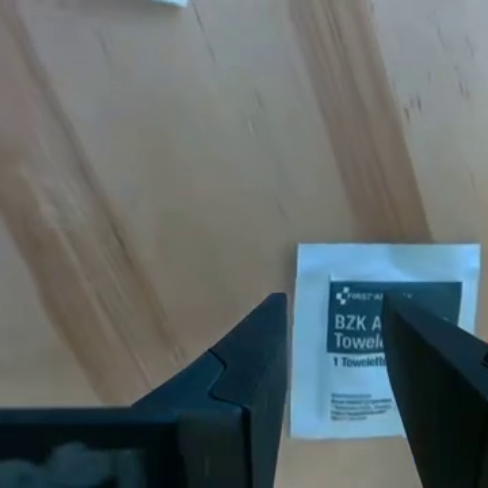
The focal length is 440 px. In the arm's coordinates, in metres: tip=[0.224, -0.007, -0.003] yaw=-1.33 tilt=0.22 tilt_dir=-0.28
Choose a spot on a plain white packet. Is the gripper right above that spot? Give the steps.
Plain white packet: at (342, 401)
Going straight down, the gripper lands at: (338, 304)
Gap right in the picture ≈ 0.001 m
Gap up in the picture ≈ -0.028 m
Picture right, in the arm's axes = (cos(yaw), sin(yaw)) = (cos(-1.33), sin(-1.33)) = (0.238, -0.971)
Picture up, in the arm's axes = (-sin(yaw), cos(yaw)) = (0.971, 0.238)
Move = gap right × picture right + gap up × picture up = 0.001 × (0.238, -0.971) + (-0.028) × (0.971, 0.238) = (-0.027, -0.008) m
Goal = tip + move = (0.224, -0.007) + (-0.027, -0.008) = (0.197, -0.015) m
Length of the move = √((-0.027)² + (-0.008)²) = 0.028 m
Lined up (within 0.02 m)? 0.028 ≥ 0.02, so no
